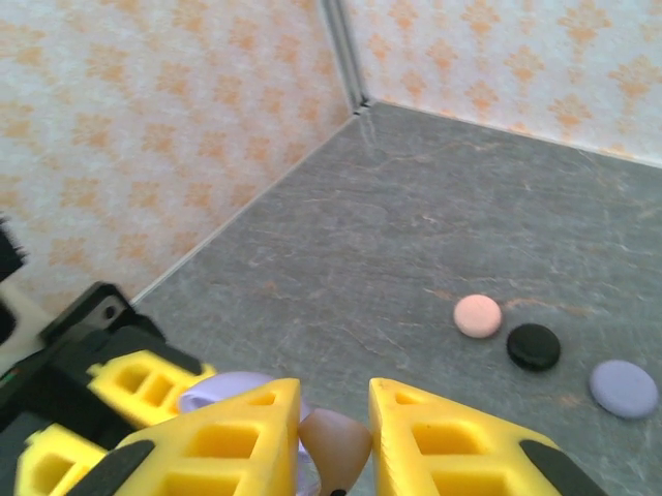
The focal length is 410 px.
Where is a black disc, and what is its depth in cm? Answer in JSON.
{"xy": [535, 348], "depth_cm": 39.4}
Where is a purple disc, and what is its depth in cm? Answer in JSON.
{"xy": [623, 389], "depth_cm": 34.9}
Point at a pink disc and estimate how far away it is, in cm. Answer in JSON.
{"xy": [476, 315], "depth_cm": 43.6}
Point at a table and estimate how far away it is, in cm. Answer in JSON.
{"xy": [414, 228], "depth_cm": 56.7}
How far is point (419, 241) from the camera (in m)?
0.550
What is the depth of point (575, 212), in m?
0.507
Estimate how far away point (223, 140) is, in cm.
72.3
